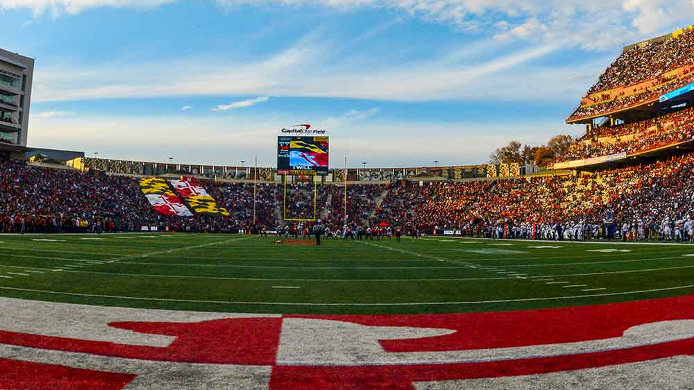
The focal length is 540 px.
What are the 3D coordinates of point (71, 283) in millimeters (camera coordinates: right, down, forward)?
(-4899, 1561, 9194)

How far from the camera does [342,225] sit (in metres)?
68.8

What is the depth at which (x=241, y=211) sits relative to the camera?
71.6 m

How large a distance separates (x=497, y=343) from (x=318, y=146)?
53492 mm

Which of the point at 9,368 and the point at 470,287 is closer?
the point at 9,368

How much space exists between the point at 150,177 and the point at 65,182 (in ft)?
53.4

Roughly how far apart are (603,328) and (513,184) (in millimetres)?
62895

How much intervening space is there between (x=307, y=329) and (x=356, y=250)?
2077 centimetres

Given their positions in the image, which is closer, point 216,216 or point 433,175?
point 216,216

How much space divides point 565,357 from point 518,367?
60cm

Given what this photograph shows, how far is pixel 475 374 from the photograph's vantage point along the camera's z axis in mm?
4333

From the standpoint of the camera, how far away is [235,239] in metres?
38.5

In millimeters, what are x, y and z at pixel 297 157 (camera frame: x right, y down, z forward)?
(-5596, -4054, 57608)

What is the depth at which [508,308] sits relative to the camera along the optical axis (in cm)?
766

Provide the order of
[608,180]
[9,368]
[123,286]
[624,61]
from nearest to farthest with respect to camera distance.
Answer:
1. [9,368]
2. [123,286]
3. [608,180]
4. [624,61]

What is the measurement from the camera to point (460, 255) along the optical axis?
843 inches

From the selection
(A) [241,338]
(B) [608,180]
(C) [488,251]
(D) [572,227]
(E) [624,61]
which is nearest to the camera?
(A) [241,338]

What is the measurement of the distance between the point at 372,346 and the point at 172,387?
2.06 m

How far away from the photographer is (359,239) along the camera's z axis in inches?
1909

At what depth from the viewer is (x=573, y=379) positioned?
4.22 meters

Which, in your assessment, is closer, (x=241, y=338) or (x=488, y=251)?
(x=241, y=338)

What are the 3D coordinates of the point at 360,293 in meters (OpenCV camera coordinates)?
(0.18, 1.67, 9.46)

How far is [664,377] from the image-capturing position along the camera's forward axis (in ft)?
14.0
